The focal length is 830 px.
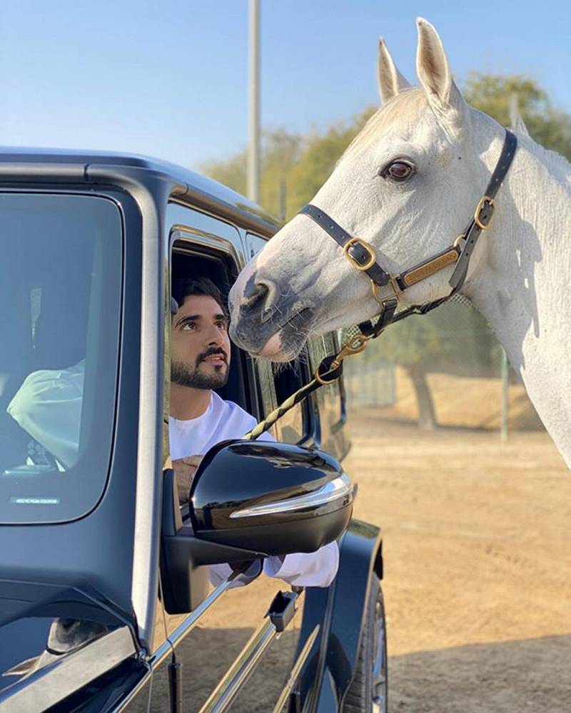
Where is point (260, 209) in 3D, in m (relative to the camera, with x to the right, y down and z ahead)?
(-0.10, -0.55, 3.12)

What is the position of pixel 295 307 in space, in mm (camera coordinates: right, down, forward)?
(27, -138, 2344)

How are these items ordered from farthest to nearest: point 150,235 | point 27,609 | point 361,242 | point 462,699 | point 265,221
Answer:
point 462,699 > point 265,221 > point 361,242 > point 150,235 > point 27,609

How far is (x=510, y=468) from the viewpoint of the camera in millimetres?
11086

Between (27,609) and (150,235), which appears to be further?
(150,235)

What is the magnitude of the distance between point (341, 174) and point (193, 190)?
0.63 m

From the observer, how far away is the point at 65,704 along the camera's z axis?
1219 millimetres

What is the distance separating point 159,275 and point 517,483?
363 inches

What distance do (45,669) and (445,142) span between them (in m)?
1.82

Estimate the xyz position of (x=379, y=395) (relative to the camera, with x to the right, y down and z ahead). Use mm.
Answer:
(2122, 880, 18719)

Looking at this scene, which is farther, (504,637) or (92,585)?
(504,637)

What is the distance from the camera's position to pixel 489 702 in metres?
4.14

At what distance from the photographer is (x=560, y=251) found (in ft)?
7.91

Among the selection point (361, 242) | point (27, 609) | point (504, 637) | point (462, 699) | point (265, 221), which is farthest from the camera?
point (504, 637)

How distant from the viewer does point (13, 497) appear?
5.02ft

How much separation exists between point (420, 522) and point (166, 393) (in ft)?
22.9

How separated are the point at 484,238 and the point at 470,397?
14079mm

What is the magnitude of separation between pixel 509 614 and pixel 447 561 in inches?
50.3

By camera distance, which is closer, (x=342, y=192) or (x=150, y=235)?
(x=150, y=235)

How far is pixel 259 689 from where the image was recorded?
203cm

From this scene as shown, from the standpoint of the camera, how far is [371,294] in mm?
2445

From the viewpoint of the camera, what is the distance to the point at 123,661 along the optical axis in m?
1.34

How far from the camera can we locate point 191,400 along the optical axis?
7.30 feet
